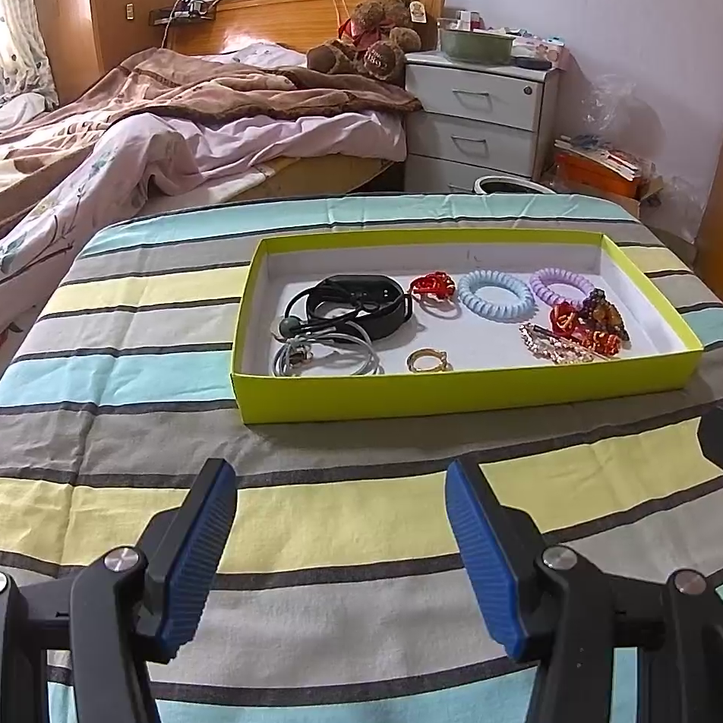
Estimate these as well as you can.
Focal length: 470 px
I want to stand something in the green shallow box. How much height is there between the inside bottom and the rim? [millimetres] 30 millimeters
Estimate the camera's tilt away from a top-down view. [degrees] 47 degrees
